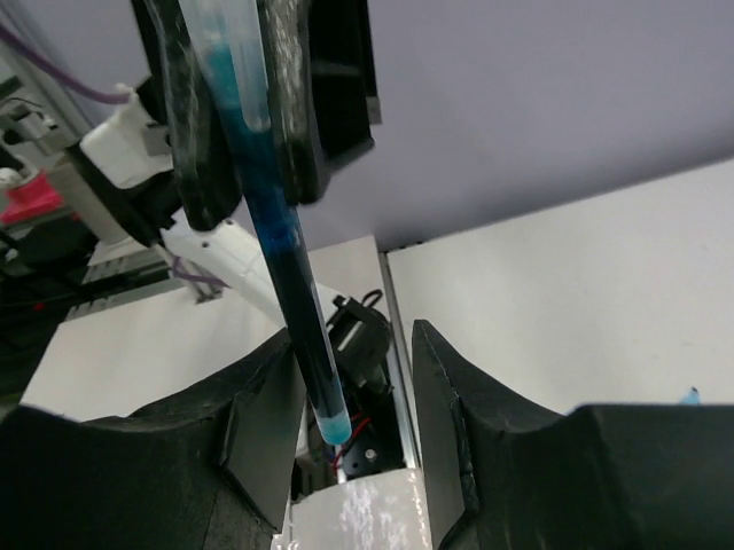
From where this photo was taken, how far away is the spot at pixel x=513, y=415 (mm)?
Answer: 72 mm
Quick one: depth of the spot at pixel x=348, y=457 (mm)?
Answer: 500 mm
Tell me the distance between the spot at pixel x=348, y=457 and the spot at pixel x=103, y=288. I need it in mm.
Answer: 645 mm
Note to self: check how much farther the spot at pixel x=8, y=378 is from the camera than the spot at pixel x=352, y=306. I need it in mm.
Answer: 1466 mm
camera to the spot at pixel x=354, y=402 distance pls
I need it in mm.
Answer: 518 mm
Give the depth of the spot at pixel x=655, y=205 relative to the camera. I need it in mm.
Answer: 658 mm
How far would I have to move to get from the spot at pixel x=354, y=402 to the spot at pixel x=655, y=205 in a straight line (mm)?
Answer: 521 mm
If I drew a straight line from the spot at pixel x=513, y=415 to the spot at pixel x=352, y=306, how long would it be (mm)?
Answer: 393 mm
